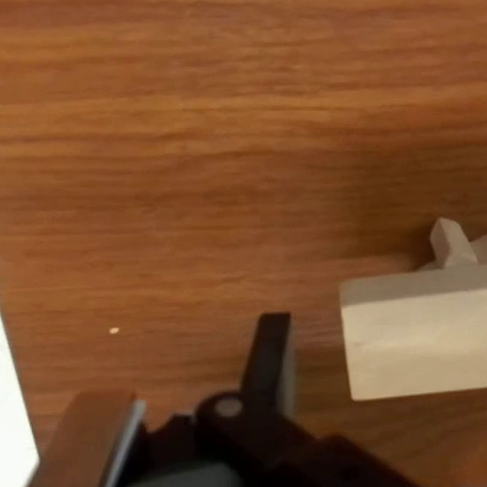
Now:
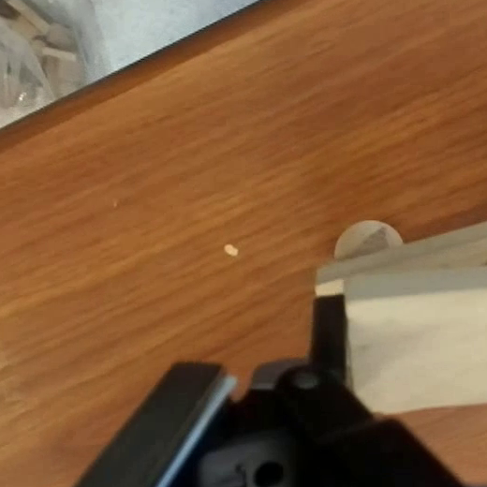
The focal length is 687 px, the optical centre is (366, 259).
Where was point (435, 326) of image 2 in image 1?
moved
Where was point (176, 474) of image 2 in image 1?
on the gripper
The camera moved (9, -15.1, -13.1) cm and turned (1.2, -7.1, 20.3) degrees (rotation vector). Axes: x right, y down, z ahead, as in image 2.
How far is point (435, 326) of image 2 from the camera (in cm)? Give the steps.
Same point in image 1: it moved, so can't triangulate
Depth by eye: about 13.6 cm
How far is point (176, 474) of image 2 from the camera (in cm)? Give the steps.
Same point in image 1: it moves with the camera, so can't triangulate
Depth by eye: about 9.7 cm
